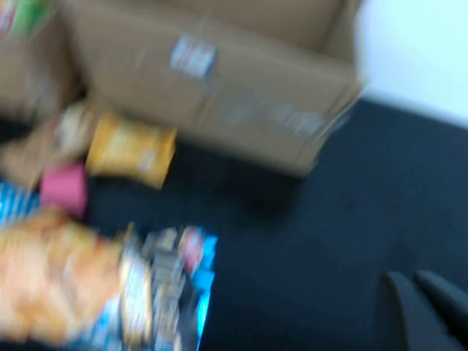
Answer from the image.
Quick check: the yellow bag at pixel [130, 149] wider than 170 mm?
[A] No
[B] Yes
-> [A] No
